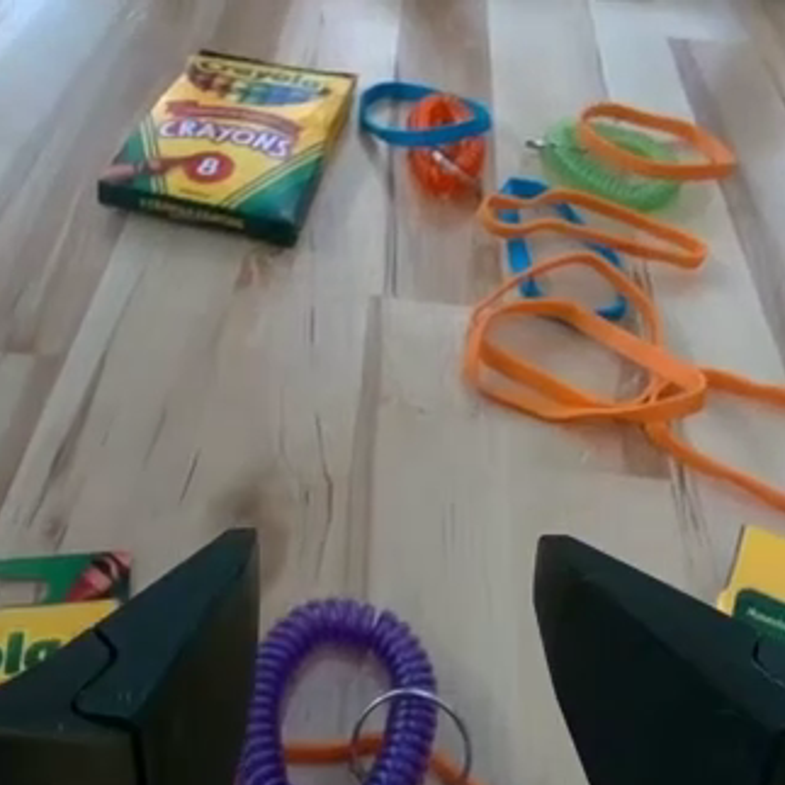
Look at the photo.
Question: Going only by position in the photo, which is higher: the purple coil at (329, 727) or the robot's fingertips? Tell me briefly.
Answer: In the photo, the robot's fingertips appear higher than the purple coil at (329, 727).

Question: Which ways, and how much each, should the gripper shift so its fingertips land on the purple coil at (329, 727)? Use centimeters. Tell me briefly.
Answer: Approximately 1.0 cm left, 6.1 cm down and 4.2 cm forward.

